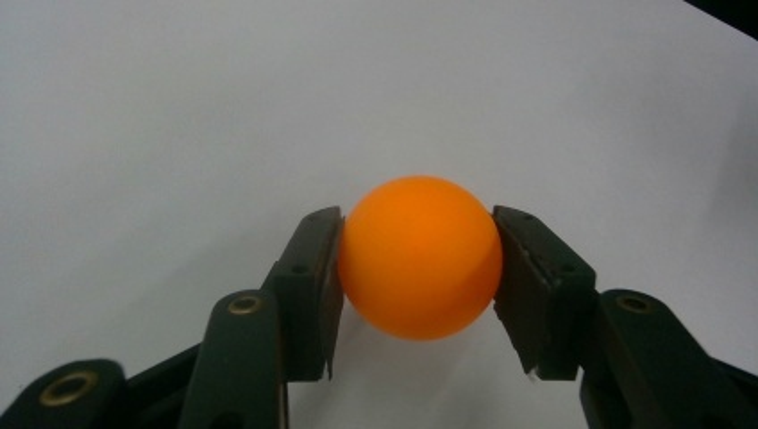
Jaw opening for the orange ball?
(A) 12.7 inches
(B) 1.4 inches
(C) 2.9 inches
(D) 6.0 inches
(B)
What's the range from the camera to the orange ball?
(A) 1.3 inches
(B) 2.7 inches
(B)
